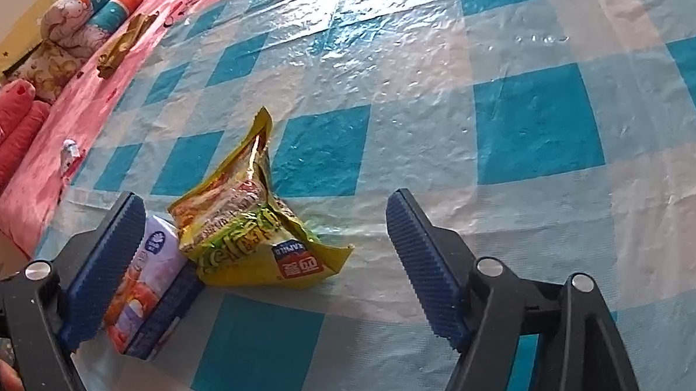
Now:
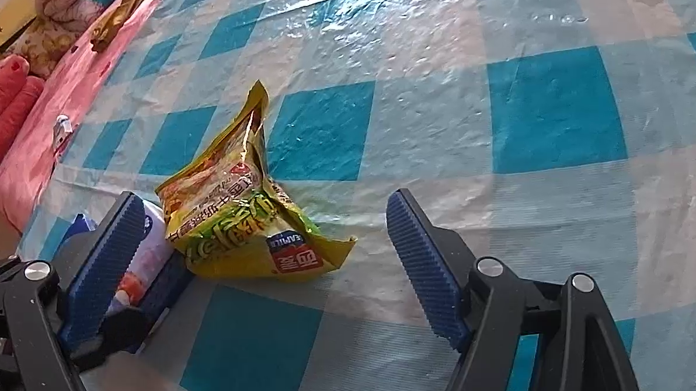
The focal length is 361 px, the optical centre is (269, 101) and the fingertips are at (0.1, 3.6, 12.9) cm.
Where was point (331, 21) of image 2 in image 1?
[330, 50]
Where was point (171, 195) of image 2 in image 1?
[183, 212]
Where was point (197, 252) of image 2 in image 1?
[208, 261]
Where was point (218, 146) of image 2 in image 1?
[226, 167]
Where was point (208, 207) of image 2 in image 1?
[219, 220]
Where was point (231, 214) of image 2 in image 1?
[240, 226]
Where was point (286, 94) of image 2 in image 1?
[289, 118]
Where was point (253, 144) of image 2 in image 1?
[259, 164]
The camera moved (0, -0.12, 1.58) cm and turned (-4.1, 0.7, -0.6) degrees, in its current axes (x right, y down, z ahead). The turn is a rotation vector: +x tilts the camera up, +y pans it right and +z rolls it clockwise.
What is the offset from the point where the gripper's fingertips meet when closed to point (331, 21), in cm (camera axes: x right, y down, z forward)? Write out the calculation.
Match in image 1: (330, 50)
Lens distortion: small
With the camera's turn undone = (330, 50) rotated by (4.1, -0.7, 0.6) degrees = (327, 24)
Parallax in x = 327 − 331 = -4 px, too small to triangulate
Depth ≈ 23.2 cm
Right of the camera ≈ 4.1 cm
Down from the camera ≈ -5.3 cm
Offset = (right, down, depth) − fingertips = (4.1, -5.3, 23.2) − (0.1, 3.6, 12.9) = (4.0, -8.9, 10.3) cm
Between the fingers? no
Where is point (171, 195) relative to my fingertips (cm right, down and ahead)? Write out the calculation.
Match in image 1: (183, 212)
Lens distortion: small
With the camera's turn undone = (183, 212) rotated by (4.1, -0.7, 0.6) degrees = (179, 184)
Parallax in y = 184 − 195 = -11 px
Pixels from centre = 184 − 101 = 83 px
Depth = (focal length × move down − pixels from centre × move ahead) / parallax = (361 × (-0.12) − 83 × 1.58) / (-11) = (-43.32 − 131.14) / (-11) = -174.46 / (-11) = 15.9 cm
Right of the camera ≈ -4.5 cm
Down from the camera ≈ 4.3 cm
Offset = (right, down, depth) − fingertips = (-4.5, 4.3, 15.9) − (0.1, 3.6, 12.9) = (-4.6, 0.7, 3.0) cm
Between the fingers? no
